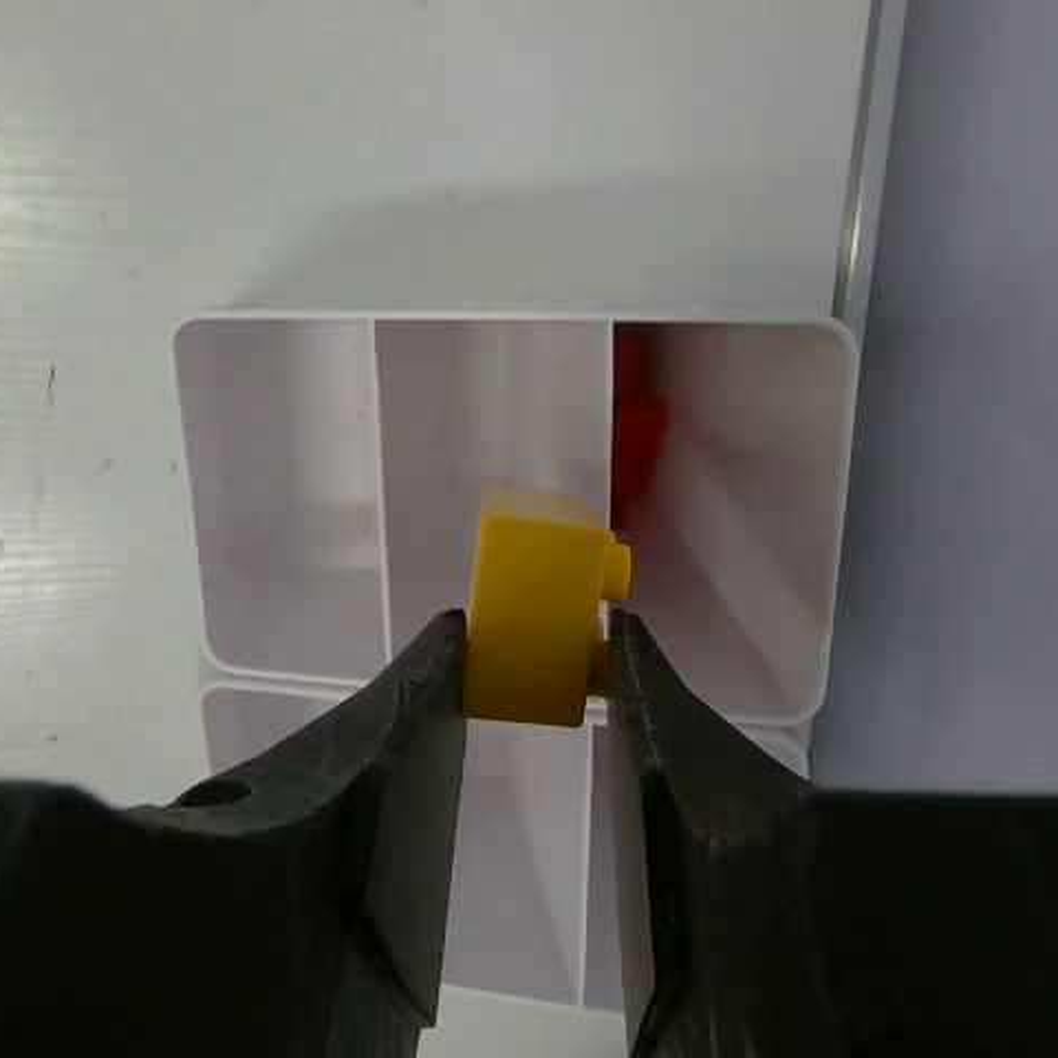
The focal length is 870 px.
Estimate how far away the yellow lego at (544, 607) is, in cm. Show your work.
Real size ≈ 2.1 cm
Edges: (469, 599), (598, 614)
Size in pixels = √((598 − 469)² + (614 − 599)²) = 130 px
Distance = focal length × real size ÷ size in pixels = 870 × 2.1 ÷ 130 = 14.1 cm
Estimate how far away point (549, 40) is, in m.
0.274
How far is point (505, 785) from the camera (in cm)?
33.4
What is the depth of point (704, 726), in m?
0.094
